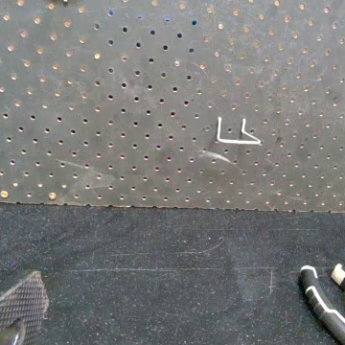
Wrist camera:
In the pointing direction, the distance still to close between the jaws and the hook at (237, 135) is 0.265 metres.
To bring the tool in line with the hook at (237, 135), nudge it right.
